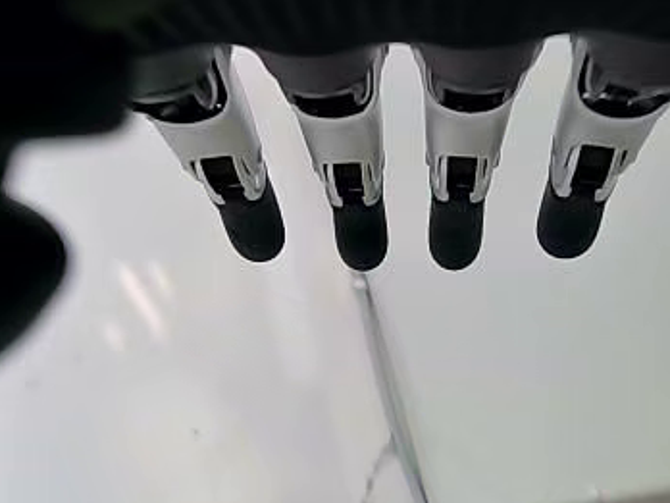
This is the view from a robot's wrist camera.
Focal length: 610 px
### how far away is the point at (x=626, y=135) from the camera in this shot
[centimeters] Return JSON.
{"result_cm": 11.1}

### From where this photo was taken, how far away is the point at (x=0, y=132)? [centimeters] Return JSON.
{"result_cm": 6.5}

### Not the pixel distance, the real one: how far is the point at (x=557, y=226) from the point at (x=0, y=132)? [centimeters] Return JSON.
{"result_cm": 11.2}

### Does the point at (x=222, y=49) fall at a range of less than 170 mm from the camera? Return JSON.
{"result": true}

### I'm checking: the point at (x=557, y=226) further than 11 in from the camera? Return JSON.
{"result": false}

